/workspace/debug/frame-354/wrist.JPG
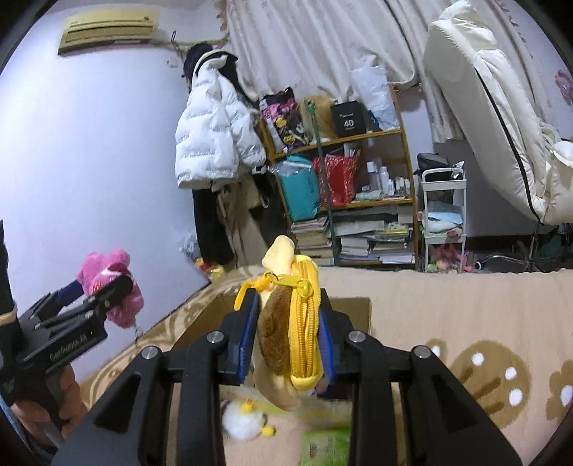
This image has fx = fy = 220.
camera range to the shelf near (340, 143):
97.1 cm
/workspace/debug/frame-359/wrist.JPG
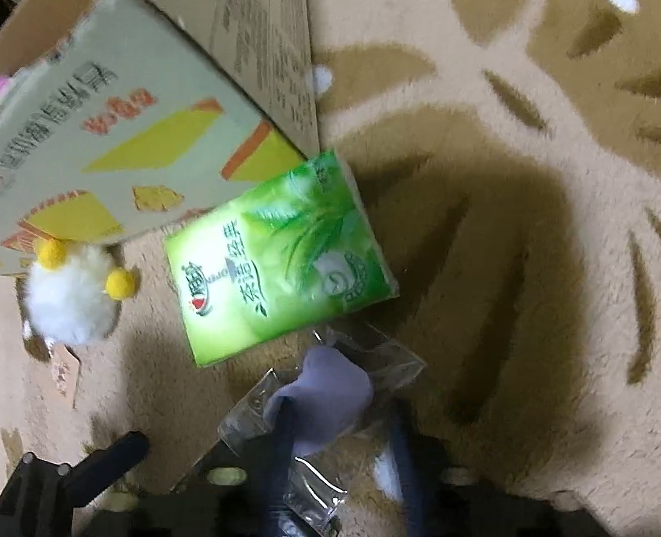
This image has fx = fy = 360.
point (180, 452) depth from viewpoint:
15.1 cm
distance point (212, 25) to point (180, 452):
17.6 cm
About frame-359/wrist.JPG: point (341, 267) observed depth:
10.9 cm
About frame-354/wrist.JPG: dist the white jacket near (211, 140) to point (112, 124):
72.5 cm
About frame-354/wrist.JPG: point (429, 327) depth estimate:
29.5 cm
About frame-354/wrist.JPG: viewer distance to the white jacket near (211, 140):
87.7 cm
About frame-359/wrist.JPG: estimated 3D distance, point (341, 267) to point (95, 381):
17.6 cm
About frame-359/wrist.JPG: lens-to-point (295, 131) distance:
12.0 cm
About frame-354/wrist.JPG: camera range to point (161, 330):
48.1 cm
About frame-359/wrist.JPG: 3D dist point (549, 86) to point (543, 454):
14.8 cm
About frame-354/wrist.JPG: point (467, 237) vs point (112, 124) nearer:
point (112, 124)
